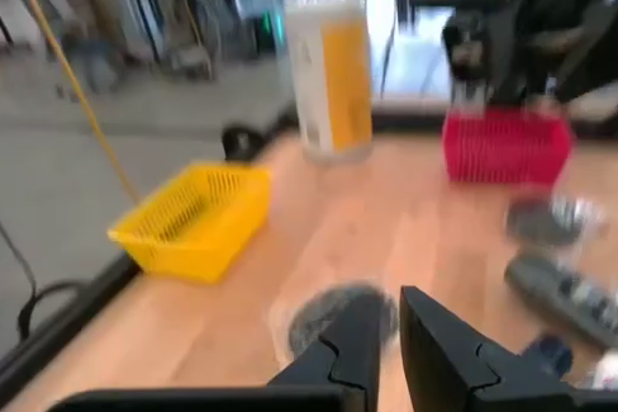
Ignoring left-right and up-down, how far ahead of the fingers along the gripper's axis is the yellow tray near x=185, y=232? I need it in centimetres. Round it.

36

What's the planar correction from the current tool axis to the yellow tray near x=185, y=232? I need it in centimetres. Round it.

left: 20; down: 11

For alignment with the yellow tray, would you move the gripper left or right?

left

